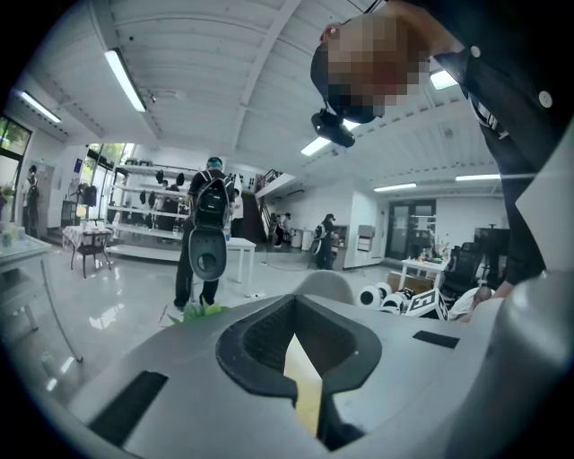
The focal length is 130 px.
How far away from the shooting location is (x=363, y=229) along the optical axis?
334.7cm

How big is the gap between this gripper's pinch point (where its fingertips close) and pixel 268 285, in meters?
2.254

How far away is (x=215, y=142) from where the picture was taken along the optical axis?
262.8 cm

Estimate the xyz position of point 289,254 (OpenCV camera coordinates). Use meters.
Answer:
(-0.068, 0.730, 3.819)

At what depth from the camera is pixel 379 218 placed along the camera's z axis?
448.3 cm

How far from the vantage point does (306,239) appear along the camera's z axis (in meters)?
4.662

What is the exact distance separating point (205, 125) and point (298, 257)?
396.8 centimetres

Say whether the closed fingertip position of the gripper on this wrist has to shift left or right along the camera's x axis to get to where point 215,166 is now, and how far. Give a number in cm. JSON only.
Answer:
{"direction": "left", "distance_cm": 82.2}

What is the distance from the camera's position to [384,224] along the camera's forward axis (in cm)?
470.5

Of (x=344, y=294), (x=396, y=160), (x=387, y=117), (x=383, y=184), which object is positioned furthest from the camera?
(x=383, y=184)

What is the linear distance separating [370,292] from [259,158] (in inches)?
142.60

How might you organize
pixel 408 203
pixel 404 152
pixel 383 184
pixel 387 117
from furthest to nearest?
pixel 408 203 > pixel 383 184 > pixel 404 152 > pixel 387 117

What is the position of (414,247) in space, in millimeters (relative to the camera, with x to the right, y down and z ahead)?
(1931, 303, 1689)

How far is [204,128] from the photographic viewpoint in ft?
6.933

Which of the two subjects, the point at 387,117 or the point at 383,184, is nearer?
the point at 387,117

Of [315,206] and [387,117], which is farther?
[315,206]

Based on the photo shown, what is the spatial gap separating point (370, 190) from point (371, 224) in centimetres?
114.8

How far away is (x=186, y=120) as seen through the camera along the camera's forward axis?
1789 mm

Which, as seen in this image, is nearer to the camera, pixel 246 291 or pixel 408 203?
pixel 246 291

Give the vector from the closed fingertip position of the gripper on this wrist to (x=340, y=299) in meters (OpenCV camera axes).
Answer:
(0.268, 0.352, 0.585)

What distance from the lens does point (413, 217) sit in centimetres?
403.6

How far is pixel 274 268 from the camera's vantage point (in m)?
3.062

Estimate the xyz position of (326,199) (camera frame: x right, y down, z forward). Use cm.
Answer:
(116.2, -96.4, 434.3)

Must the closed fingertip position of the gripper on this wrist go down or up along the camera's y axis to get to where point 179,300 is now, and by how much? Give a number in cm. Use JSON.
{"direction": "down", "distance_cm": 70.0}

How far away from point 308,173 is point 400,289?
353.4 cm

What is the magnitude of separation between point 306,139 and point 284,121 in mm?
625

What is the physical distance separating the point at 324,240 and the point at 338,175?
2.081 meters
